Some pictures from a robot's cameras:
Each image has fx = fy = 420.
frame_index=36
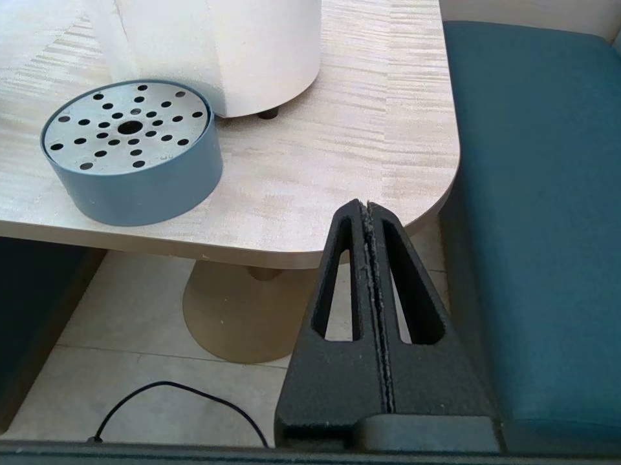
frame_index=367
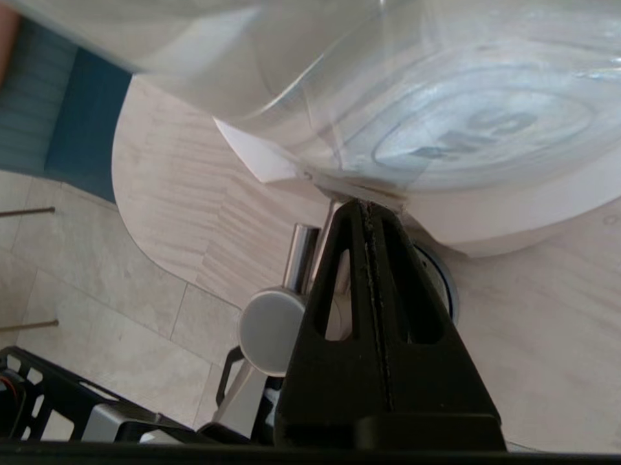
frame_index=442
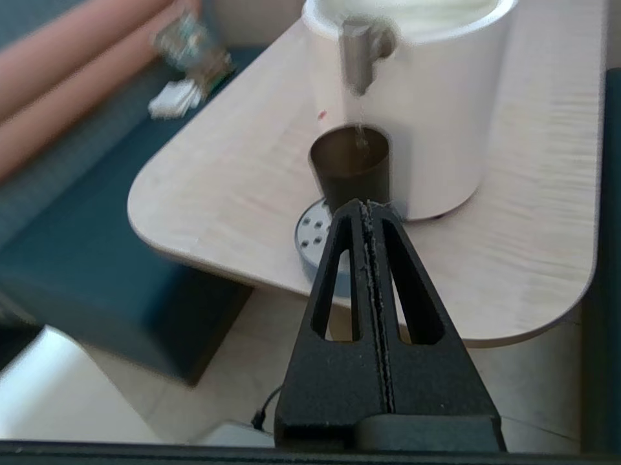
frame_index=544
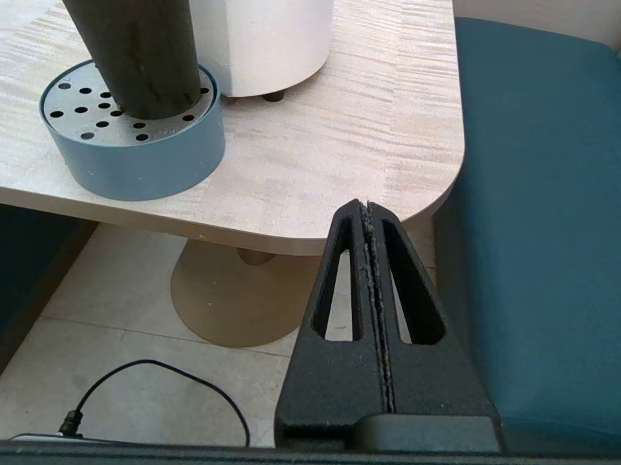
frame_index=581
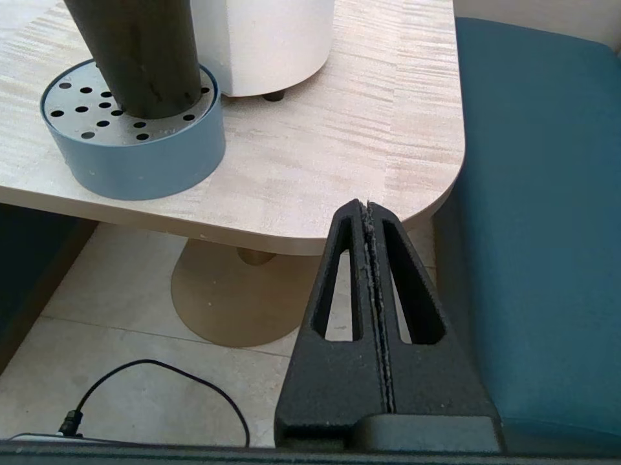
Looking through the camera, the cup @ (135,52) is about 9.8 inches away.
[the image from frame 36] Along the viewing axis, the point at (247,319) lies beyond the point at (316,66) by 25.8 inches.
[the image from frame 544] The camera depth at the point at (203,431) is 34.3 inches.
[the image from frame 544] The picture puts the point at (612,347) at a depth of 22.4 inches.
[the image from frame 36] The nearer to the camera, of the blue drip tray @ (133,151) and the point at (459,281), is the blue drip tray @ (133,151).
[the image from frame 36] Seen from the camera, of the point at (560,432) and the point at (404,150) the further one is the point at (560,432).
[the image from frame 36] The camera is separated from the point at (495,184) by 30.0 inches.
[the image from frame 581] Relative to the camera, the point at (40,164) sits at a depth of 12.5 inches.
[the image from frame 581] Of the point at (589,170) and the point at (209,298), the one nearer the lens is the point at (589,170).
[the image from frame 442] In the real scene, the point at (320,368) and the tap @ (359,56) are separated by 12.0 inches, point to point.
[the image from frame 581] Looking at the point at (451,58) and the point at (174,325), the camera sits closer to the point at (451,58).
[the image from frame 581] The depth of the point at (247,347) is 39.0 inches.
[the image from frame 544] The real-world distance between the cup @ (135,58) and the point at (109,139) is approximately 2.2 inches.
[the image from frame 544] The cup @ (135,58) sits 9.9 inches from the camera.
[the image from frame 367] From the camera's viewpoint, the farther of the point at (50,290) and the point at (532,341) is the point at (50,290).
